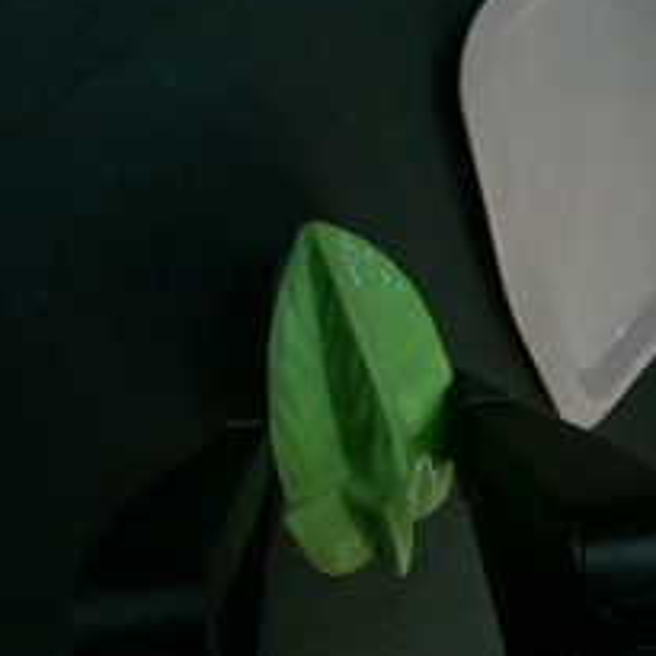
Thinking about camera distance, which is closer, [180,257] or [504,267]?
[180,257]

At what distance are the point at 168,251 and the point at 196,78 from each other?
0.037 m

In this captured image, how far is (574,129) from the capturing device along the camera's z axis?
0.589 feet

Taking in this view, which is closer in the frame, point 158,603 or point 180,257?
point 158,603

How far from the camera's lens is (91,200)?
135mm

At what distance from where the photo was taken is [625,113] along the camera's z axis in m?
0.186

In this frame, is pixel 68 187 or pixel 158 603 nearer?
pixel 158 603

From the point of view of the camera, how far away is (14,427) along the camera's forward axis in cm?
14.6

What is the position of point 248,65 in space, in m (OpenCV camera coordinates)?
(-0.022, -0.054, 0.139)

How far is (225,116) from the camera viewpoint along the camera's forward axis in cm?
14.1

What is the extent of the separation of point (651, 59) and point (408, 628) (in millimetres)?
206

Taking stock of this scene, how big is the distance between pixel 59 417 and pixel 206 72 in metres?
0.085

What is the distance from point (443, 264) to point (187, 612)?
0.132m

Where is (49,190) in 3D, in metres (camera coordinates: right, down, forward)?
(-0.071, -0.027, 0.132)

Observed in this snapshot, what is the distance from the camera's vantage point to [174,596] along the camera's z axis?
0.071 metres

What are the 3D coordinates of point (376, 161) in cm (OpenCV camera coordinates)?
(1.5, -4.0, 15.9)

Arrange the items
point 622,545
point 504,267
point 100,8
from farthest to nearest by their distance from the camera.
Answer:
point 504,267 > point 100,8 > point 622,545

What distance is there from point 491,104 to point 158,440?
135 millimetres

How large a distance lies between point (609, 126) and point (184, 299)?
16.3cm

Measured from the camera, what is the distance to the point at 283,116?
14.6 centimetres

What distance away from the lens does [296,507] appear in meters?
0.109

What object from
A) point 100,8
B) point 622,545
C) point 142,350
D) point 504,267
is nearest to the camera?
point 622,545

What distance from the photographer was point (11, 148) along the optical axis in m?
0.126
